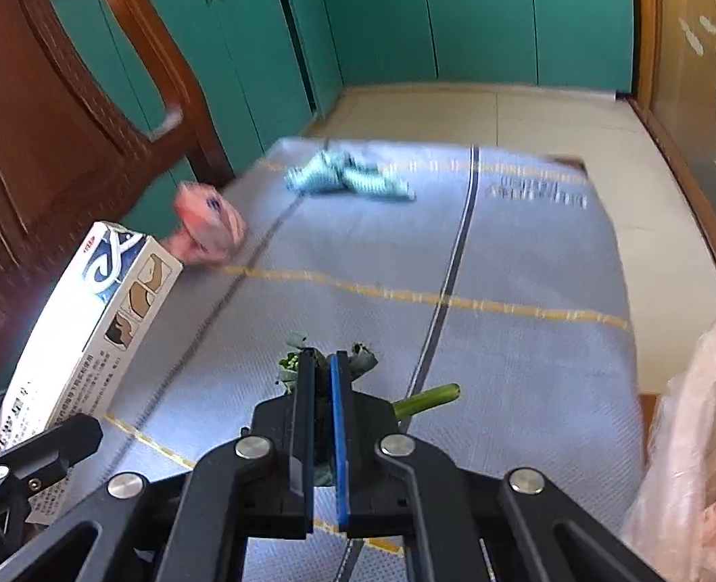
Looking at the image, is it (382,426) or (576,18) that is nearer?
(382,426)

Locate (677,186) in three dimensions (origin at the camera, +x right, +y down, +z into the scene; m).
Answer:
(0.989, -0.293, 0.969)

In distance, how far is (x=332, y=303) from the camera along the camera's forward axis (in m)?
0.29

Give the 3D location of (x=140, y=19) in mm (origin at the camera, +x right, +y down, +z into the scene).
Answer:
(-223, -281, 321)

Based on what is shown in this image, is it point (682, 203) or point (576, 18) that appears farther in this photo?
point (576, 18)

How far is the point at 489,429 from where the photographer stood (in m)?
0.21

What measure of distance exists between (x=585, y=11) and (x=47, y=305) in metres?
1.80

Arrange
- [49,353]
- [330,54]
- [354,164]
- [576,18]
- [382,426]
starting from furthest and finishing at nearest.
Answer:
1. [330,54]
2. [576,18]
3. [354,164]
4. [49,353]
5. [382,426]

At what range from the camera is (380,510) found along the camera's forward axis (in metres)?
0.07

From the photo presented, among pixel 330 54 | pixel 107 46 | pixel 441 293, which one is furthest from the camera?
pixel 330 54

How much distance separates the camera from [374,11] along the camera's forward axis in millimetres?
1425

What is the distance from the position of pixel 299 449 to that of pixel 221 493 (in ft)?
0.07

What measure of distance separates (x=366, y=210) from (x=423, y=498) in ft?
1.04

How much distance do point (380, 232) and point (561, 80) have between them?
1.59 meters

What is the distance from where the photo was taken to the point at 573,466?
17.9 centimetres

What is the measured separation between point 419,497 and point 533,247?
0.860 feet

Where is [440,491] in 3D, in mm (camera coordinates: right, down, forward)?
(16, 37, 69)

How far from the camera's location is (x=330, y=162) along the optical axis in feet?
1.26

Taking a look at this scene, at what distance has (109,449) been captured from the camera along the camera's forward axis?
23.3 cm

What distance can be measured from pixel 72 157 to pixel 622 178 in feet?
4.31

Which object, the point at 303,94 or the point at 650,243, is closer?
the point at 650,243

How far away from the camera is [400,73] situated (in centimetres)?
161.3

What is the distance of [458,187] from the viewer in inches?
14.12
